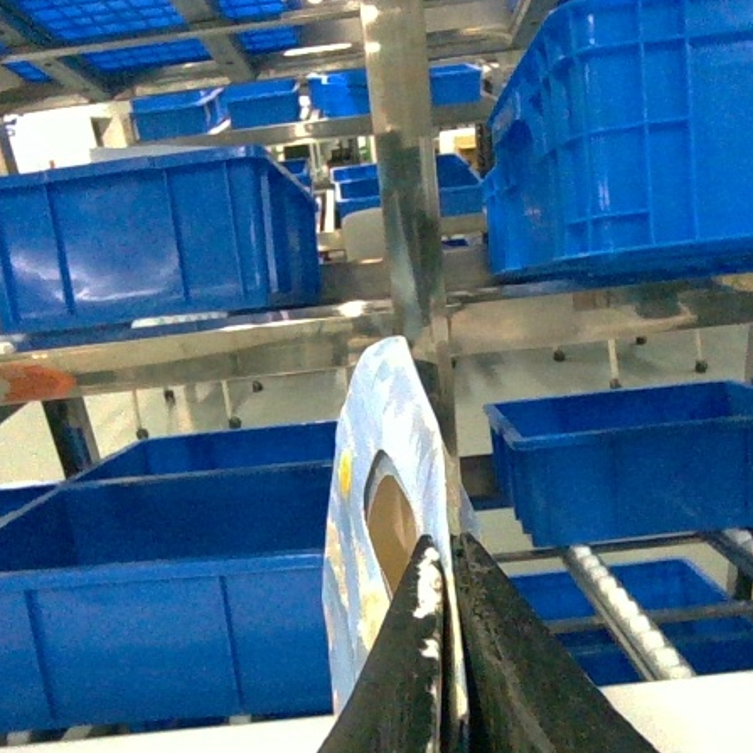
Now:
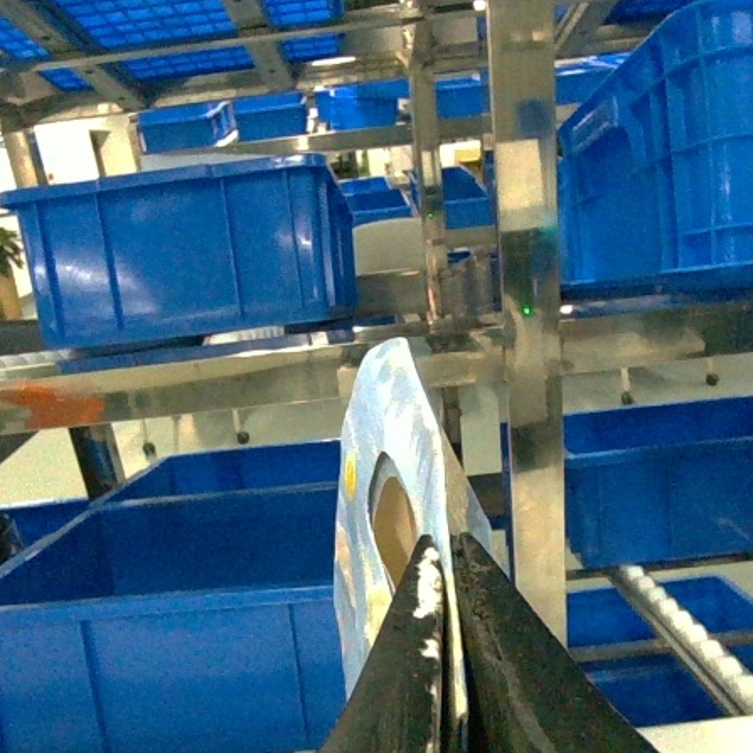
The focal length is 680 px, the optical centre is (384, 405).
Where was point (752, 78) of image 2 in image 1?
[622, 75]
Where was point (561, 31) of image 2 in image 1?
[514, 22]
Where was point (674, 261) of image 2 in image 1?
[562, 249]
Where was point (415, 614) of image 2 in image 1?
on the gripper
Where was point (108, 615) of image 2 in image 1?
[51, 584]
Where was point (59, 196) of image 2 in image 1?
[11, 187]
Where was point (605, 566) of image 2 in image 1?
[556, 547]
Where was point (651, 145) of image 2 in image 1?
[544, 138]
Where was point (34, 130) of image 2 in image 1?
[8, 121]
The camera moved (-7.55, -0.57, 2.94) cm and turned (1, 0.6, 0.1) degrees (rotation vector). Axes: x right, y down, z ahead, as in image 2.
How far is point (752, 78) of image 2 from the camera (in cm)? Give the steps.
Match in image 1: (622, 75)
Lens distortion: small
Without the rotation = (622, 75) rotated by (-1, -0.6, -0.1) degrees = (612, 90)
Disparity in x = 612 − 752 = -140 px
Pixels from centre = 612 − 384 = 228 px
Depth = (focal length × move right − pixels from centre × move ahead) ÷ disparity = (680 × (-7.55) − 228 × 2.94) ÷ (-140) = (-5134 − 670.32) ÷ (-140) = -5804.32 ÷ (-140) = 41.5 cm
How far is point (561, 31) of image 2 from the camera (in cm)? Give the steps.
Match in image 1: (514, 22)
Lens distortion: small
Without the rotation = (514, 22) rotated by (-1, -0.6, -0.1) degrees = (505, 38)
Disparity in x = 505 − 561 = -56 px
Pixels from centre = 505 − 384 = 121 px
Depth = (focal length × move right − pixels from centre × move ahead) ÷ disparity = (680 × (-7.55) − 121 × 2.94) ÷ (-56) = (-5134 − 355.74) ÷ (-56) = -5489.74 ÷ (-56) = 98.0 cm
